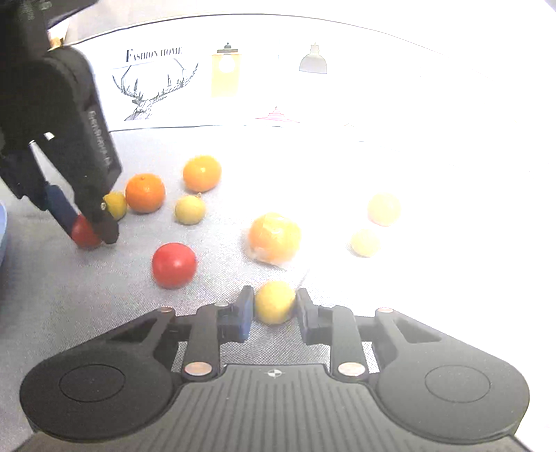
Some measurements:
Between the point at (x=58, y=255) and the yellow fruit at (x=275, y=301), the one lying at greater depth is the point at (x=58, y=255).
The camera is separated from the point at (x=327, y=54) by 40.2 cm.
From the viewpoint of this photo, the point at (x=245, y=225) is 21.1 cm away.
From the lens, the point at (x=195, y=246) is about 18.9 cm away.
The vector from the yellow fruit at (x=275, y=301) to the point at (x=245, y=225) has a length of 9.9 cm.
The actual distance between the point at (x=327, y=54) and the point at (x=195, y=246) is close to 43.6 cm.
